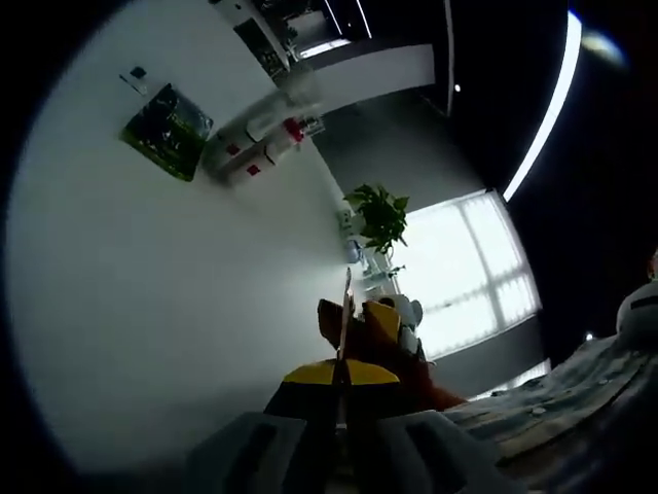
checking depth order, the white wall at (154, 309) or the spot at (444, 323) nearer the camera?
the white wall at (154, 309)
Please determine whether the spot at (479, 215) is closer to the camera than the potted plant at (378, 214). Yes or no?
no
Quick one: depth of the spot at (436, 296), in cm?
218.2 cm
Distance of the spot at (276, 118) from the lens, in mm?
223 mm
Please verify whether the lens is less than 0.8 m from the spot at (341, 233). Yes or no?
no
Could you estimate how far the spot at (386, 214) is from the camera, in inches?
41.8 in
